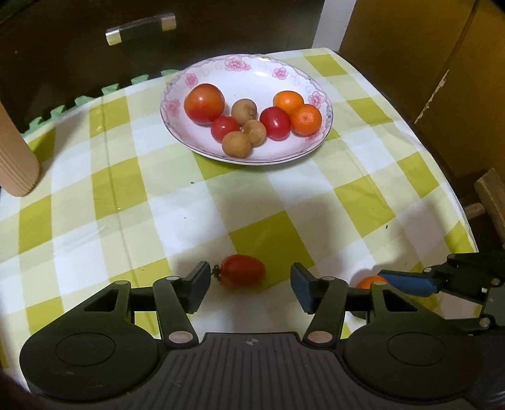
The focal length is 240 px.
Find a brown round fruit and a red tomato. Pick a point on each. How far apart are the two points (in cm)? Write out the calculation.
Brown round fruit: at (235, 143), depth ≈ 19.9 cm
Red tomato: at (204, 104), depth ≈ 20.6 cm
Offset across the image ≈ 5.3 cm
Depth offset = 20.6 - 19.9 = 0.7 cm
Straight-line distance = √(offset across the image² + depth offset²) = √(5.3² + 0.7²) = 5.3 cm
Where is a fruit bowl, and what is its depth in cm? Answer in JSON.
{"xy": [240, 76], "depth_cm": 26.9}
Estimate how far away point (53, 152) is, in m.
0.21
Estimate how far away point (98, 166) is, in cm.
20.9
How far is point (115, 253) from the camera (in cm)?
17.6
